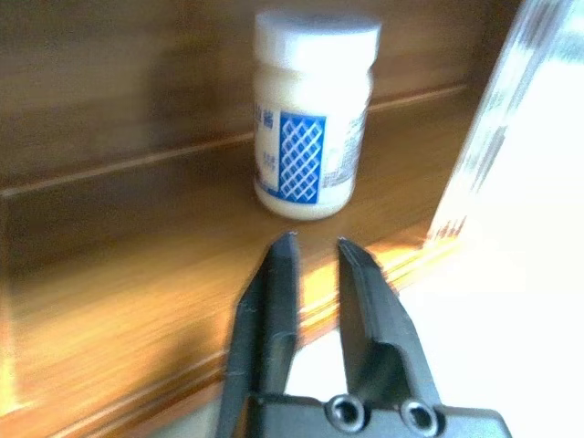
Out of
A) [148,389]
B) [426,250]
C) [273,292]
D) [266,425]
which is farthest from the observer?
[426,250]

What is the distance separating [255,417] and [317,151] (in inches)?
6.15

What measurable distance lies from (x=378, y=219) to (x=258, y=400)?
0.585 feet

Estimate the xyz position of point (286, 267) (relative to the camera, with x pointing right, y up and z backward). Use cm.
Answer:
(-0.1, -1.1, -8.6)

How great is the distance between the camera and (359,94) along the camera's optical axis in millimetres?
180

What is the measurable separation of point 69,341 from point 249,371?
0.138 m

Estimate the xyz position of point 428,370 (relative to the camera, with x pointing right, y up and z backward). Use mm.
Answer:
(27, -30, -71)

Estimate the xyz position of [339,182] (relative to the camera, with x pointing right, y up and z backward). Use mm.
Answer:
(29, 23, -218)

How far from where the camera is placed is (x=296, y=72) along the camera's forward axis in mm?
169

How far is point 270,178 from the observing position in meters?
0.222

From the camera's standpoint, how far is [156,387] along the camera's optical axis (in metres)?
0.145

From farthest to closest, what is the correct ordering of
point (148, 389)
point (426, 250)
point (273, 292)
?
point (426, 250) > point (148, 389) > point (273, 292)

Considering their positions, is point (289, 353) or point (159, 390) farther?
point (159, 390)

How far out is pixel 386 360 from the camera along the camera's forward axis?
72 millimetres

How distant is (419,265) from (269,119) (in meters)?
0.113

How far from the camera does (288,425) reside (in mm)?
57

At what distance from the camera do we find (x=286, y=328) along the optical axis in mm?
71

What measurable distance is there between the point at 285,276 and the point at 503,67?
0.135 m

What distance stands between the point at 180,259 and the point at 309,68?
0.425ft

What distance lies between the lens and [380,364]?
74mm

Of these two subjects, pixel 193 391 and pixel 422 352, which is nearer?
pixel 422 352

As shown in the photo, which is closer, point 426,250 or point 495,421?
point 495,421

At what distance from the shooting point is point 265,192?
0.754ft
